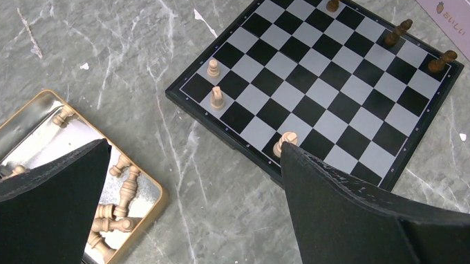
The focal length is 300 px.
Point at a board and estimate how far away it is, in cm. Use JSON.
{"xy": [315, 81], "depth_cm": 38.3}
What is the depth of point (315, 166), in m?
0.106
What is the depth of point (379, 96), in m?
0.376
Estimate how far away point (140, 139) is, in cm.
37.4
